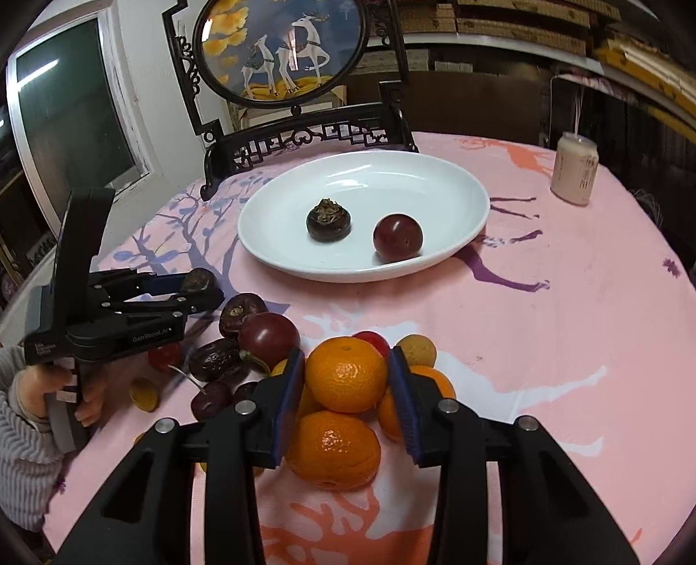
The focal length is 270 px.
| depth gap point x=380, y=117 vs point x=334, y=251 | 17cm |
| depth gap point x=199, y=197 vs point x=355, y=321 | 27cm |
| depth gap point x=129, y=380 vs point x=273, y=425 | 10cm |
| point x=227, y=191 z distance from camera | 43cm |
